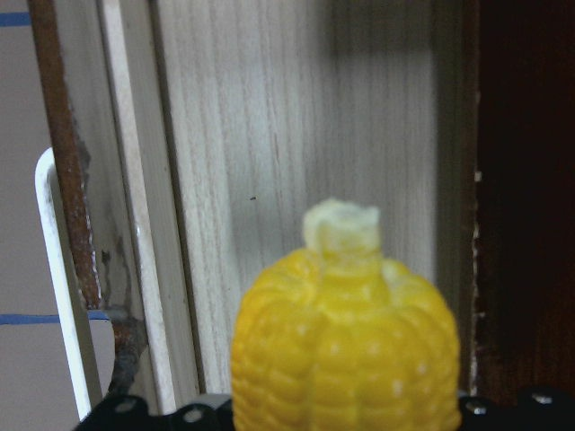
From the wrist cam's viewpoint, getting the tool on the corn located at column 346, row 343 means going up.
